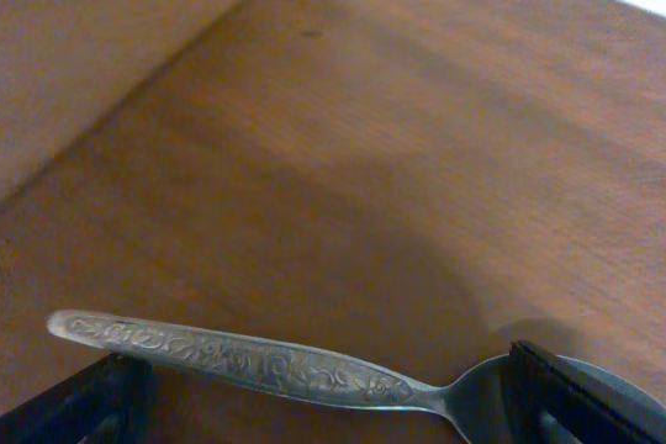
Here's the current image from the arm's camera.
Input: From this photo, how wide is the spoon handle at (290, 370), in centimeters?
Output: 1.1 centimeters.
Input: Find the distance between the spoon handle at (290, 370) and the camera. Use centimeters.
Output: 9.9 centimeters.
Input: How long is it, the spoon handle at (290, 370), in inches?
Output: 3.9 inches.
